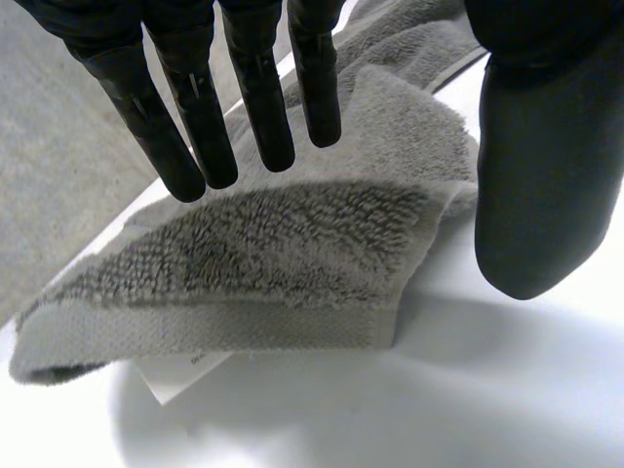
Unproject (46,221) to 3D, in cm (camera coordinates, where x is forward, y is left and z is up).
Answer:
(54.3, 38.2, 2.2)

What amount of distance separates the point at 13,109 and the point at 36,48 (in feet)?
0.31

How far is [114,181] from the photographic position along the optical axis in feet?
1.97

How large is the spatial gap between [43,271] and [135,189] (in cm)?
17.7

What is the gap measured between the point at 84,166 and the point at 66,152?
2.9 centimetres

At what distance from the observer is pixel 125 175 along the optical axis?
2.002 ft

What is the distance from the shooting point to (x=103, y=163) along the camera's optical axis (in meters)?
0.59

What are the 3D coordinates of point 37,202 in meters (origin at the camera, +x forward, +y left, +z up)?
(0.535, 0.389, 0.049)

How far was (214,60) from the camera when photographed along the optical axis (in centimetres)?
70.1

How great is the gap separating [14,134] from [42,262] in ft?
0.59

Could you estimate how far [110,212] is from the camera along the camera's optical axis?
0.60 meters

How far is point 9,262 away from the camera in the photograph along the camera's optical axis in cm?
51.6

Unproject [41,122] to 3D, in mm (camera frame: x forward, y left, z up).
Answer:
(534, 382, 162)

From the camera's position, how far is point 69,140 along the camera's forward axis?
1.830ft

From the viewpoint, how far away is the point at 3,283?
51.3 centimetres

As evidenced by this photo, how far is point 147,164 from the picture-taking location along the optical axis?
2.077ft

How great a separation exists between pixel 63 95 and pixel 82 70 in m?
0.05
